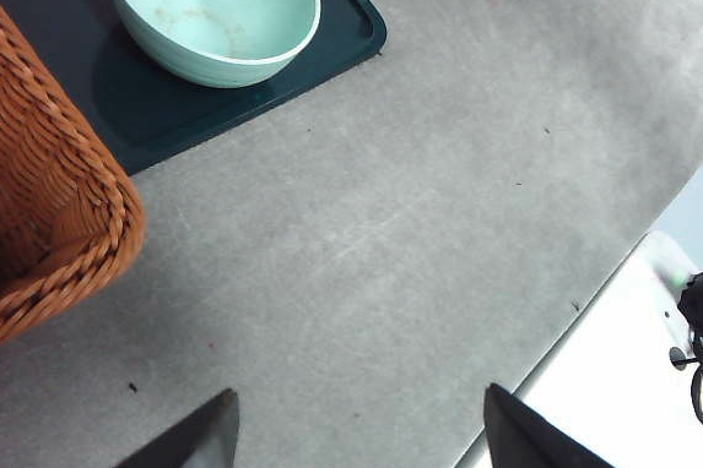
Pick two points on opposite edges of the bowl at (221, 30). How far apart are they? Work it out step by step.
Physical size: about 10.3 cm
Edge pixels: (128, 31), (315, 31)
Size in pixels = 315 - 128 = 187 px
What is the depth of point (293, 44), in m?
0.335
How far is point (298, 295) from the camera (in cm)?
33.4
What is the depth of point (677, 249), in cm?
51.7
